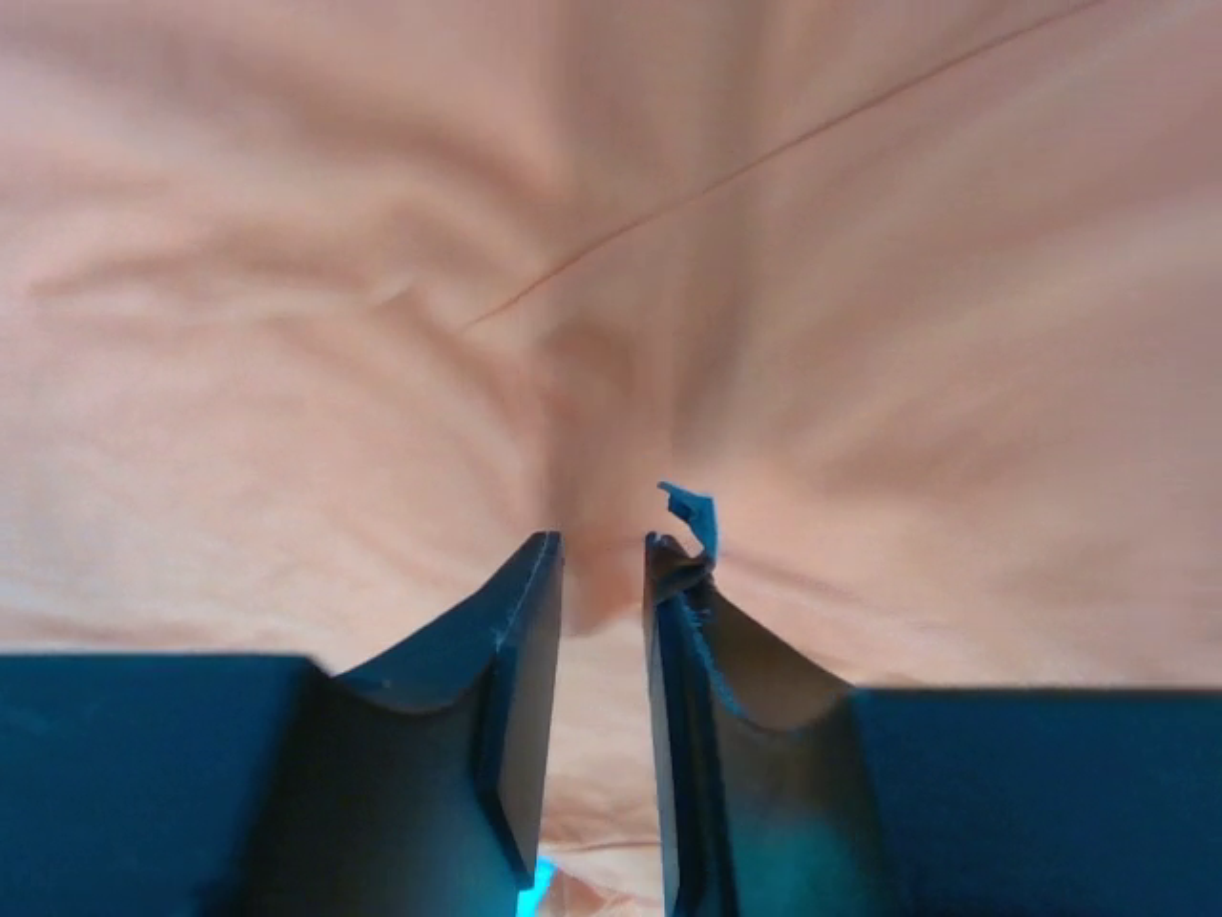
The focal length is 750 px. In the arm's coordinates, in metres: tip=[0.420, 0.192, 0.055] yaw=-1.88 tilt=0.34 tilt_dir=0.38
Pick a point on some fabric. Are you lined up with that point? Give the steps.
Fabric: pixel (384, 287)
Going straight down, the gripper lands at: (635, 452)
Offset right in the picture: about -0.057 m
Offset up in the picture: about 0.035 m
Picture right, in the arm's axes = (cos(yaw), sin(yaw)) = (cos(-1.88), sin(-1.88)) = (-0.304, -0.953)
Picture up, in the arm's axes = (-sin(yaw), cos(yaw)) = (0.953, -0.304)
Move = offset right * picture right + offset up * picture up = -0.057 * (-0.304, -0.953) + 0.035 * (0.953, -0.304) = (0.051, 0.044) m
Target = tip + move = (0.420, 0.192) + (0.051, 0.044) = (0.471, 0.236) m
Distance to move = sqrt(0.051^2 + 0.044^2) = 0.067 m
Lined up (within 0.02 m)? 0.067 >= 0.02, so no
